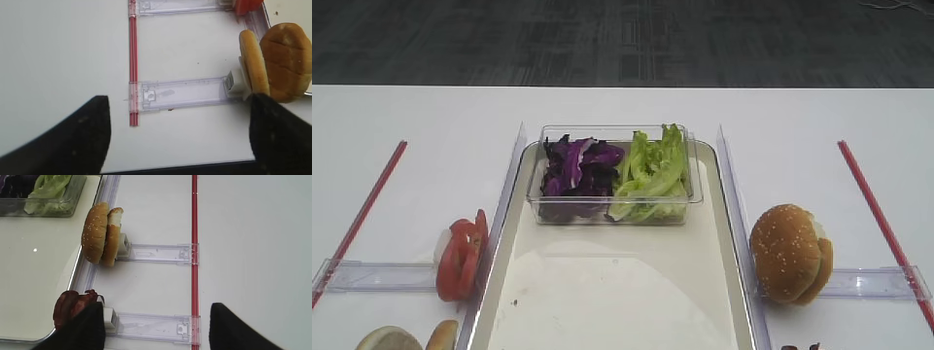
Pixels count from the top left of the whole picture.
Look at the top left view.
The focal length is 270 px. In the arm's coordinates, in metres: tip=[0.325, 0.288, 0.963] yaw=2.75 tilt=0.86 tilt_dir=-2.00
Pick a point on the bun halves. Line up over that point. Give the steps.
Bun halves: pixel (284, 61)
Spot straight below the gripper: (171, 163)
Error right in the picture ≈ 0.118 m
Error up in the picture ≈ 0.093 m
Picture right, in the arm's axes = (cos(yaw), sin(yaw)) = (cos(2.75), sin(2.75)) = (-0.924, 0.382)
Picture up, in the arm's axes = (-sin(yaw), cos(yaw)) = (-0.382, -0.924)
Move = error right × picture right + error up × picture up = 0.118 × (-0.924, 0.382) + 0.093 × (-0.382, -0.924) = (-0.145, -0.041) m
Goal = tip + move = (0.325, 0.288) + (-0.145, -0.041) = (0.180, 0.247) m
Distance to move = √((-0.145)² + (-0.041)²) = 0.151 m
Already lined up (within 0.02 m)? 0.151 ≥ 0.02, so no
